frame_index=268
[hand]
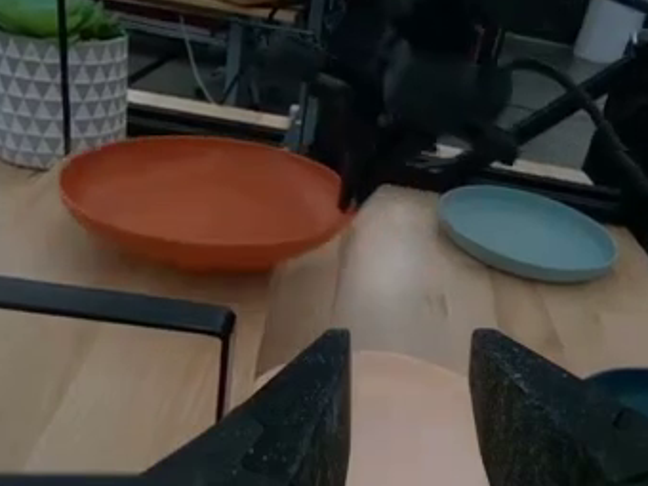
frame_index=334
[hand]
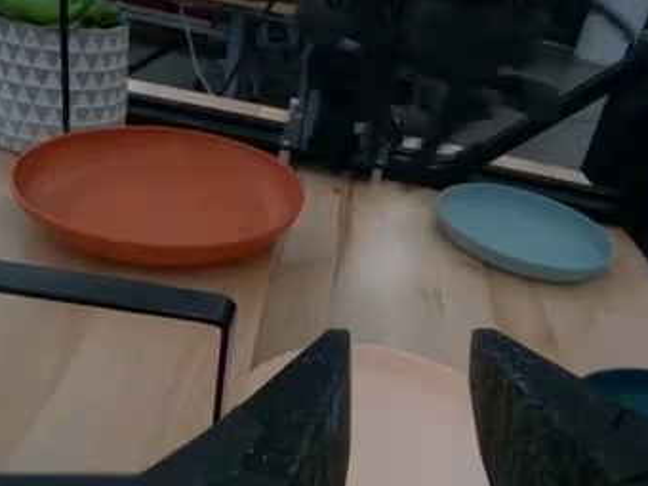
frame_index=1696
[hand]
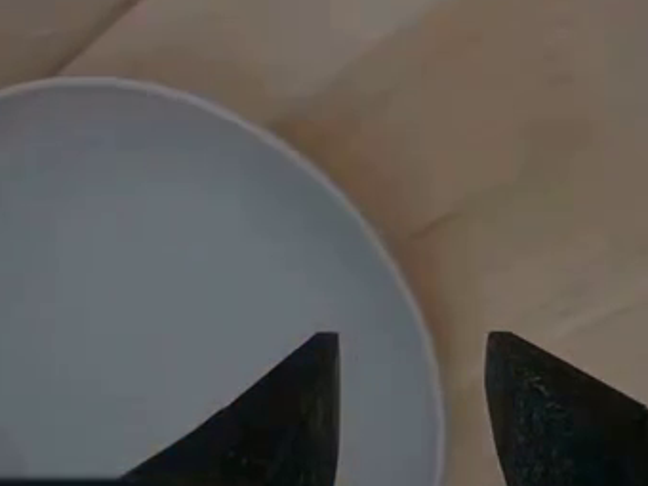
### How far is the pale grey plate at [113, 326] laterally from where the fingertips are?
Left by 9.4 cm.

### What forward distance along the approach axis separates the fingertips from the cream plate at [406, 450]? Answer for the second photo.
About 21.4 cm.

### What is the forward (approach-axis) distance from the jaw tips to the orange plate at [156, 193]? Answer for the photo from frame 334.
About 39.0 cm.

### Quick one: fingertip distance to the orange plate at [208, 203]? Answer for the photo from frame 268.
About 43.9 cm.

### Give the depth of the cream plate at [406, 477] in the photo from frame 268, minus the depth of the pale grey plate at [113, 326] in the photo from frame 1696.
15.2 cm.

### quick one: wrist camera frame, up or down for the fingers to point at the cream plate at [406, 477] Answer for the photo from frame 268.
Down.

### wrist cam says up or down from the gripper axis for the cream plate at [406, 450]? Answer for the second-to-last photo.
Down.

